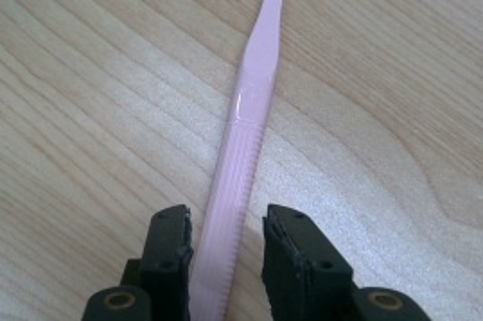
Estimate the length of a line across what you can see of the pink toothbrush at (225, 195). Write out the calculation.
Actual span ≈ 1.2 cm
Edge pixels: (211, 192), (248, 200)
Apparent span = √((248 − 211)² + (200 − 192)²) = 38 px
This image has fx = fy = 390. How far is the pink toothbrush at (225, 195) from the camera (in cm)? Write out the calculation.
Depth = focal length × actual span ÷ apparent span = 390 × 1.2 ÷ 38 = 12.3 cm
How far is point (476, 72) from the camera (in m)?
0.129
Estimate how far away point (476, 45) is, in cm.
13.0
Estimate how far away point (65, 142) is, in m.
0.137
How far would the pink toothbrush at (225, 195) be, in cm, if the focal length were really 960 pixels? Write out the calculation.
Depth = focal length × actual span ÷ apparent span = 960 × 1.2 ÷ 38 = 30.3 cm
